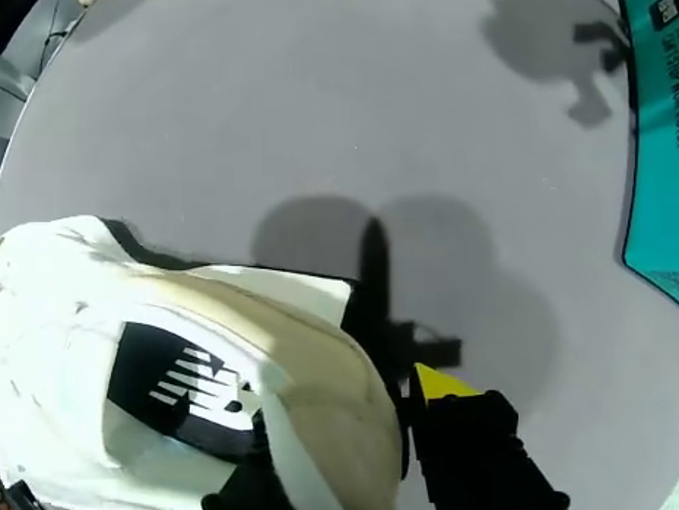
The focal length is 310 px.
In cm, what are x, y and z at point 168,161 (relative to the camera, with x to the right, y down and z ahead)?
(-11.0, -5.8, 16.8)

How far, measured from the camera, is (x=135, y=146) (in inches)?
6.74

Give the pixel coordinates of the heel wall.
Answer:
(336, 430)

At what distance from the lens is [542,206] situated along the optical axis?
154 millimetres

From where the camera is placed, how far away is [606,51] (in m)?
0.153

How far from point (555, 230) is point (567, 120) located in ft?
0.269

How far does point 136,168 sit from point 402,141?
0.172 m

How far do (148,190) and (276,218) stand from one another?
0.305 feet

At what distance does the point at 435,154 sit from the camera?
0.520ft

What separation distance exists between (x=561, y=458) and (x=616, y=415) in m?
0.059

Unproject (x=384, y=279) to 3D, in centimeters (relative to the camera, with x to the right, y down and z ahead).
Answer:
(2.3, 1.3, 15.8)

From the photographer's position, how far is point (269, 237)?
162 millimetres

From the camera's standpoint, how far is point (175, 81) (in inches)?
6.75

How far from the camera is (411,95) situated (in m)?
0.161

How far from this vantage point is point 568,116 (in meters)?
0.154
